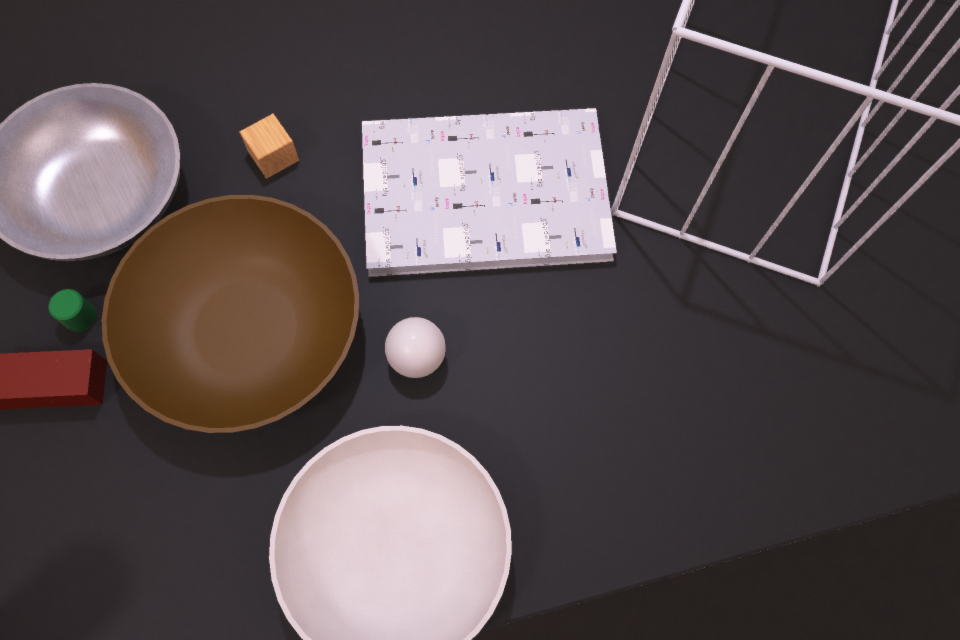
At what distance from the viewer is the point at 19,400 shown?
1.803 ft

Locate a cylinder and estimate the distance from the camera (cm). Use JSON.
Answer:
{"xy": [72, 310], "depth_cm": 56.4}

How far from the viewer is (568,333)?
0.591 meters

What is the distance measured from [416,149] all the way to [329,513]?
263mm

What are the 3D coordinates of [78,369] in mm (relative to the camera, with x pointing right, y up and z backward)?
(-257, -32, -551)

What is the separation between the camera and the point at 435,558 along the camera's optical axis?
21.02 inches

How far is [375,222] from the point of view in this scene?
1.976 feet

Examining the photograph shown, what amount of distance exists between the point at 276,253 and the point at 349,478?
16.6 cm

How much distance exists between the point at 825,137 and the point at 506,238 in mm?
260

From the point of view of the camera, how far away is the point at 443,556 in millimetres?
534

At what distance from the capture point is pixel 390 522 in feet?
1.775

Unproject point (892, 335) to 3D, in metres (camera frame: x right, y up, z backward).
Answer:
(0.285, -0.011, -0.594)

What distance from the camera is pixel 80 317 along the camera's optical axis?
570 mm

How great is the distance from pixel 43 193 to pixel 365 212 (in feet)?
0.765

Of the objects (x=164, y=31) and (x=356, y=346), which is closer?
(x=356, y=346)

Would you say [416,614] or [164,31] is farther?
[164,31]

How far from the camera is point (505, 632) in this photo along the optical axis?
1178 millimetres

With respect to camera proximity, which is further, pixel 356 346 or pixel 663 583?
pixel 663 583
